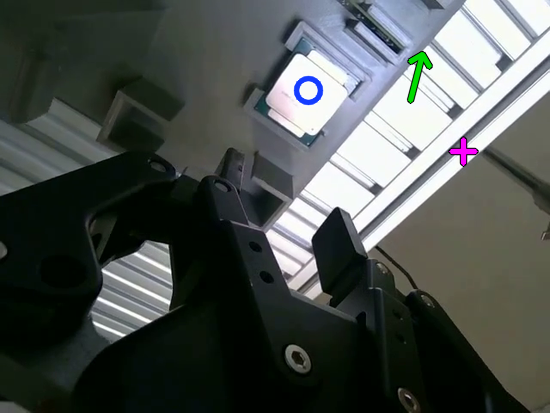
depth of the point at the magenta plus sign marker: 10.1 inches.
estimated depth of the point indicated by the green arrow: 8.8 inches.
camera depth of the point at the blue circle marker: 8.5 inches.
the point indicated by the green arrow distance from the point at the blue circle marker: 3.2 inches.
